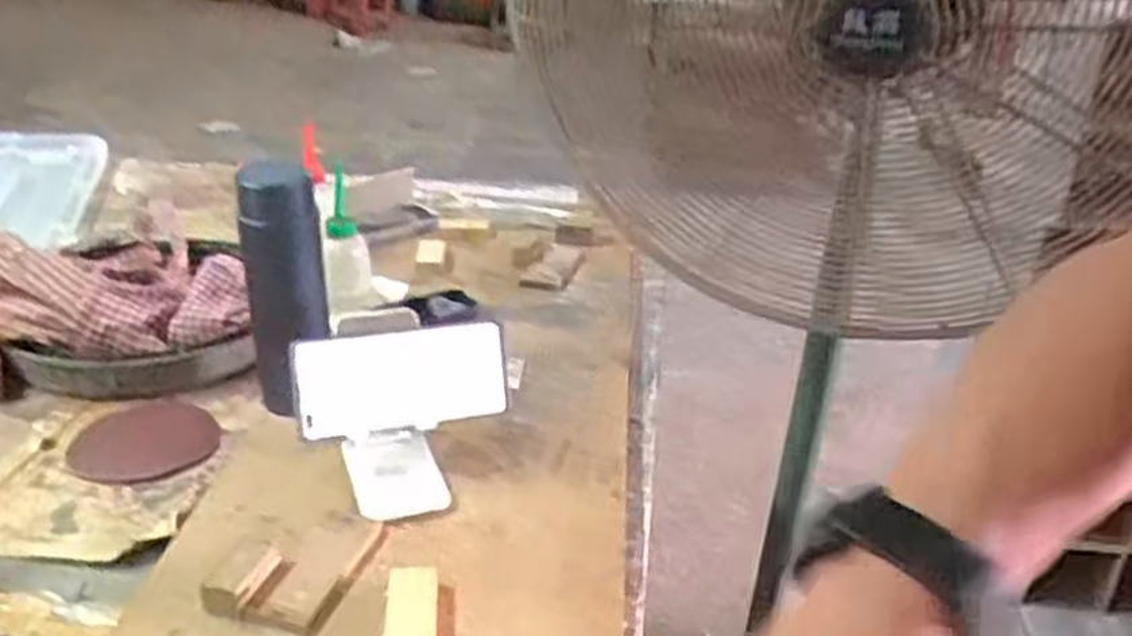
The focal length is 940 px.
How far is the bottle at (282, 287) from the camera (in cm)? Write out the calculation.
Opposite edges: (266, 160), (291, 417)
Actual size across the line of sight ≈ 21.6 cm
Apparent size = √((291 − 266)² + (417 − 160)²) = 258 px
Distance = focal length × actual size ÷ apparent size = 940 × 21.6 ÷ 258 = 78.7 cm
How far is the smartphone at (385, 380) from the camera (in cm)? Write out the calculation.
Opposite edges: (293, 394), (505, 369)
Actual size across the line of sight ≈ 16.4 cm
Apparent size = √((505 − 293)² + (394 − 369)²) = 213 px
Distance = focal length × actual size ÷ apparent size = 940 × 16.4 ÷ 213 = 72.4 cm
